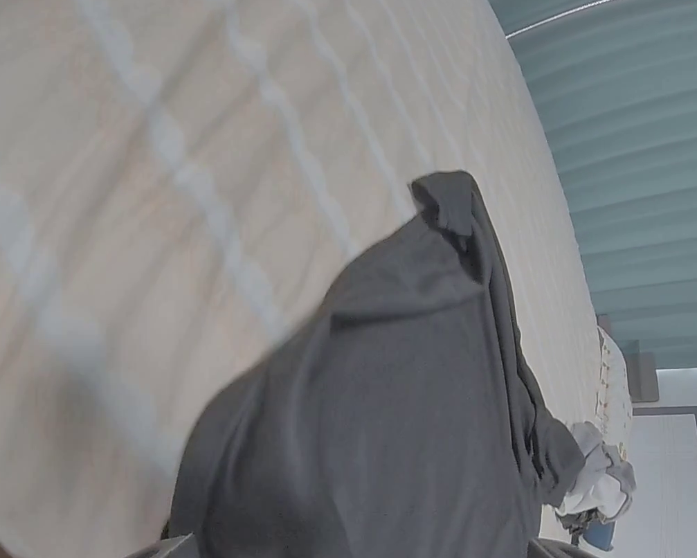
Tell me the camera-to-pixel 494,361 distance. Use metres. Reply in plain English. From where the picture was taken, pixel 494,361 is about 0.330 m away.
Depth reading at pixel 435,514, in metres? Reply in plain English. The distance between the lens and pixel 435,514 is 0.222 m.
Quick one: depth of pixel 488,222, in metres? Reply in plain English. The depth of pixel 488,222 is 0.349 m.
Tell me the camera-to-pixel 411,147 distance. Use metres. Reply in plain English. From the viewpoint of this photo, pixel 411,147 is 0.307 m away.
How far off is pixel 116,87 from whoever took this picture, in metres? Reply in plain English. Pixel 116,87 has a depth from the camera of 0.134 m.
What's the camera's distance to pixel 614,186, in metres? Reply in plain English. Pixel 614,186 is at a depth of 1.313 m.
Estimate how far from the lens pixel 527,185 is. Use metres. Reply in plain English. Pixel 527,185 sits 0.651 m from the camera.
